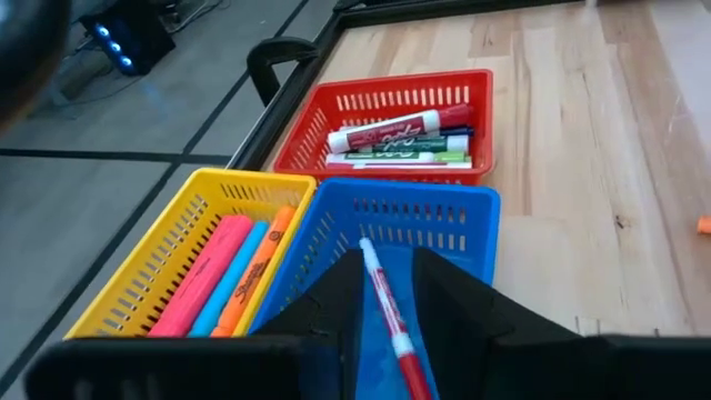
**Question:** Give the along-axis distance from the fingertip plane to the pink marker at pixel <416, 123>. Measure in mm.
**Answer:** 203 millimeters in the pointing direction.

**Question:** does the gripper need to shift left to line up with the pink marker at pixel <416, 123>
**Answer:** nope

